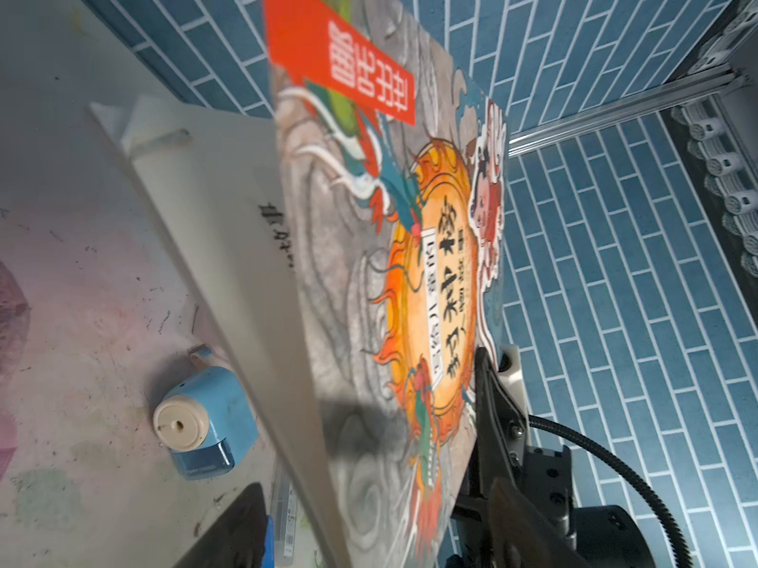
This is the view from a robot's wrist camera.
1. Suppose the gripper picks items starting from the bottom of the frame and working up. Which of the picture book at (376,296) or the blue pencil sharpener at (203,423) does it pick first?
The blue pencil sharpener.
2. Measuring in pixels up from the bottom edge of the photo, is the picture book at (376,296) at a lesser height than the blue pencil sharpener at (203,423)?
No.
3. From the camera's view, which side of the picture book at (376,296) should I push, right or left, to slide it toward the blue pencil sharpener at (203,423)?
Right.
4. With the camera's rightward direction counted as positive, is the sideways correction the gripper needs to line up with the blue pencil sharpener at (203,423) positive or negative?
Negative.
5. In a re-render with exponential distance fog, which would show weaker contrast, the blue pencil sharpener at (203,423) or the picture book at (376,296)?
The blue pencil sharpener.
6. In a depth image where larger numbers mean farther from the camera, which would have the smaller value, the blue pencil sharpener at (203,423) or the picture book at (376,296)?
The picture book.
